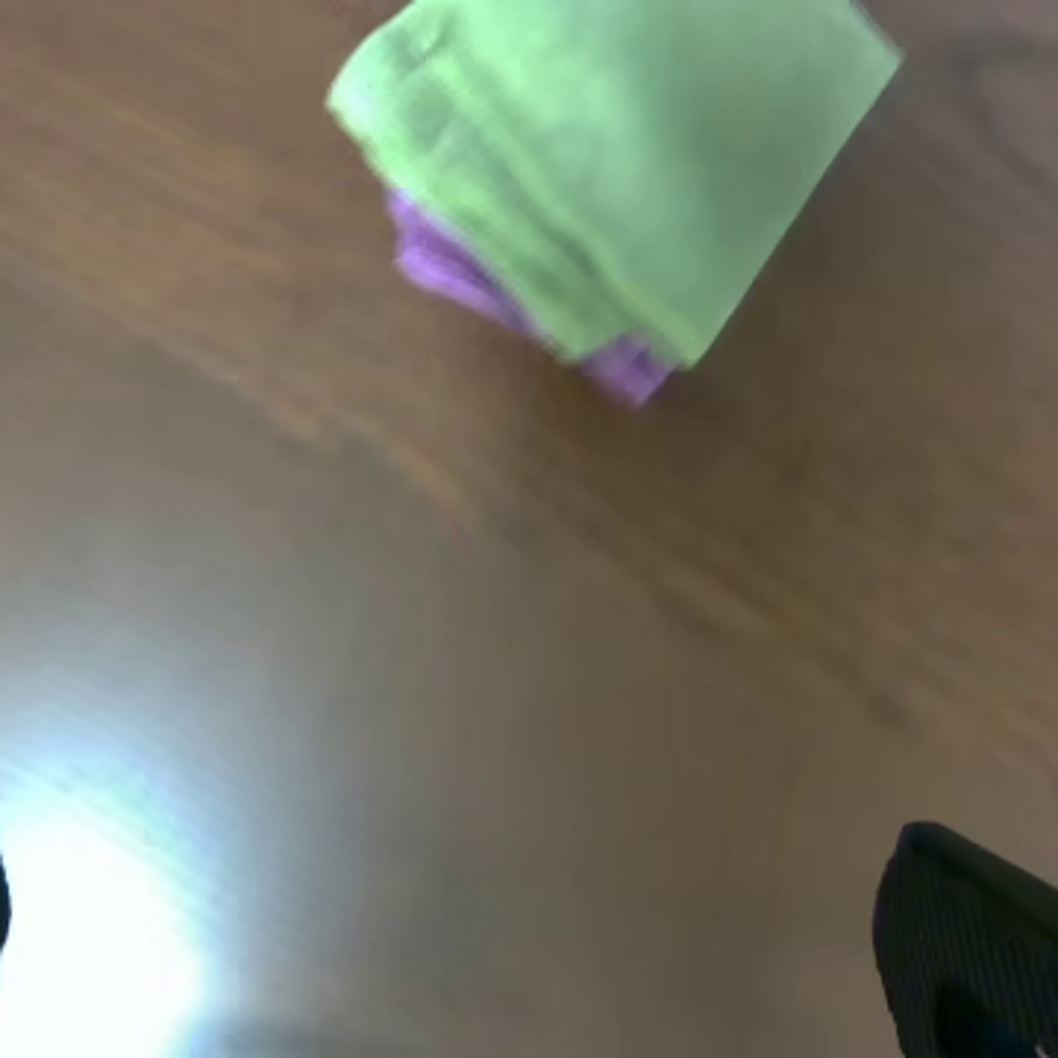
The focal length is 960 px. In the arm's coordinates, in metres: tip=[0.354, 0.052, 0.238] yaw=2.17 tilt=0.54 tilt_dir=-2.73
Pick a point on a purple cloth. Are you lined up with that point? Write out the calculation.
Purple cloth: at (442, 268)
Going straight down, the gripper lands at: (350, 675)
Offset right in the picture ~ 0.027 m
Offset up in the picture ~ 0.141 m
Picture right, in the arm's axes = (cos(yaw), sin(yaw)) = (cos(2.17), sin(2.17)) = (-0.564, 0.826)
Picture up, in the arm's axes = (-sin(yaw), cos(yaw)) = (-0.826, -0.564)
Move = offset right * picture right + offset up * picture up = 0.027 * (-0.564, 0.826) + 0.141 * (-0.826, -0.564) = (-0.132, -0.057) m
Goal = tip + move = (0.354, 0.052) + (-0.132, -0.057) = (0.222, -0.005) m
Distance to move = sqrt((-0.132)**2 + (-0.057)**2) = 0.144 m
Lined up (within 0.02 m)? 0.144 >= 0.02, so no
